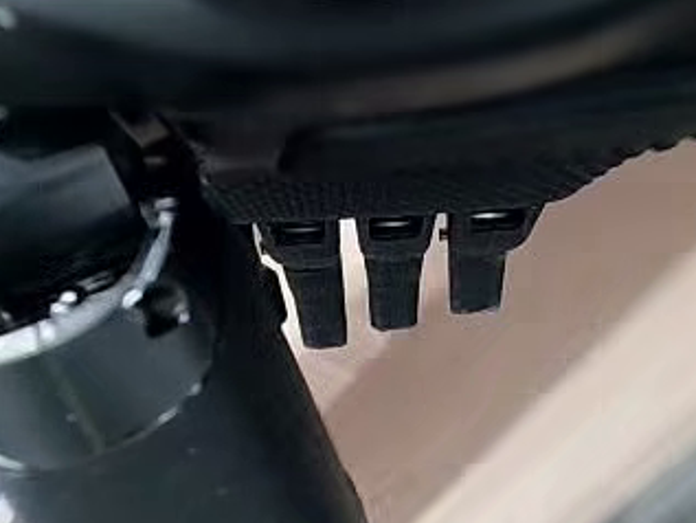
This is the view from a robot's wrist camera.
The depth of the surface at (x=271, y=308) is 77 mm.
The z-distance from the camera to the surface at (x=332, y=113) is 61 mm.
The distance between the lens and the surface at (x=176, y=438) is 64 mm.
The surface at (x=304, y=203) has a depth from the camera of 77 mm.
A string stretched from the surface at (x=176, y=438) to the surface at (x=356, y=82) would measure 37 mm.
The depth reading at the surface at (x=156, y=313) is 62 mm.
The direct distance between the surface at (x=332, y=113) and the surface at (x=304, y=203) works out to 18 mm.
